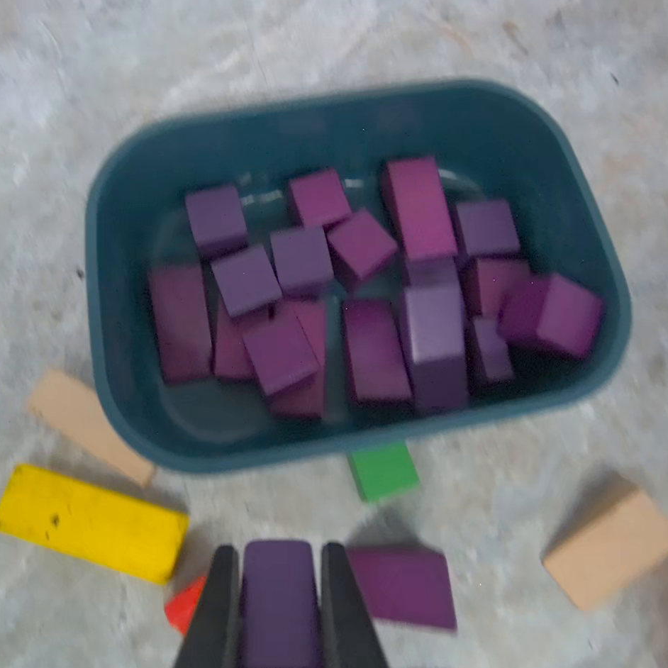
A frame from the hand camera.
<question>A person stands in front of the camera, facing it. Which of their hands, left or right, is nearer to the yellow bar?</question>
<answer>right</answer>
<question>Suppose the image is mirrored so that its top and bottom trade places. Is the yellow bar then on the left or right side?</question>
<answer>left</answer>
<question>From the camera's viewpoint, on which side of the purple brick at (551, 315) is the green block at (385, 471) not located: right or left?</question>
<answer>right</answer>
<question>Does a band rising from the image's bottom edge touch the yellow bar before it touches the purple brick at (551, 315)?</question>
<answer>yes</answer>
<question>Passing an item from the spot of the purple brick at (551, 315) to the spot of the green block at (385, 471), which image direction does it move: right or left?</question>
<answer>left</answer>
